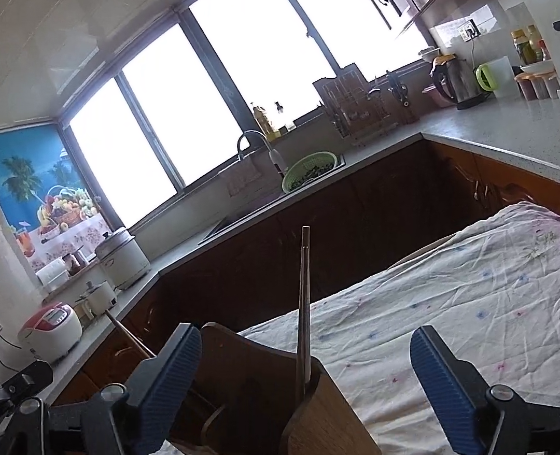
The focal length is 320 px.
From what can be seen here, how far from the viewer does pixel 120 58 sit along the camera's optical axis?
193.6cm

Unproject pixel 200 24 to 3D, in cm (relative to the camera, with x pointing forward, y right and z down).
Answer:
(184.2, -57.1, -140.4)

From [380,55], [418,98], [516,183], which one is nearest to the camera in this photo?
[516,183]

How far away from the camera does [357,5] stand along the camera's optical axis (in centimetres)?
163.8

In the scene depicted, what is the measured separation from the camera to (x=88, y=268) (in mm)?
1742

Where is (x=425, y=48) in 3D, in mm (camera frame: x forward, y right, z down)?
(1539, 837, -1075)

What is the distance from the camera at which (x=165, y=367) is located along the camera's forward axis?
0.281 feet

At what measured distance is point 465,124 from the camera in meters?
0.890

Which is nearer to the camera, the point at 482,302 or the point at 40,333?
the point at 482,302

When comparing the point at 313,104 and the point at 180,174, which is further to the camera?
the point at 180,174

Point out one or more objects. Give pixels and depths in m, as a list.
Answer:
- counter [555, 135]: 0.447 m

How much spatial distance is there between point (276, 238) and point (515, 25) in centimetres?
137.9

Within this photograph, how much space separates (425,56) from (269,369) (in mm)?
1944

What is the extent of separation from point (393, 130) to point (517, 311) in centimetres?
138.3

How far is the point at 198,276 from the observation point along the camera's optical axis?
1542 mm

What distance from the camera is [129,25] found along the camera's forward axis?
1.695 metres

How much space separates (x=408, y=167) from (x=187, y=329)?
126.8cm

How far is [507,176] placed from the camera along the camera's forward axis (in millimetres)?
593
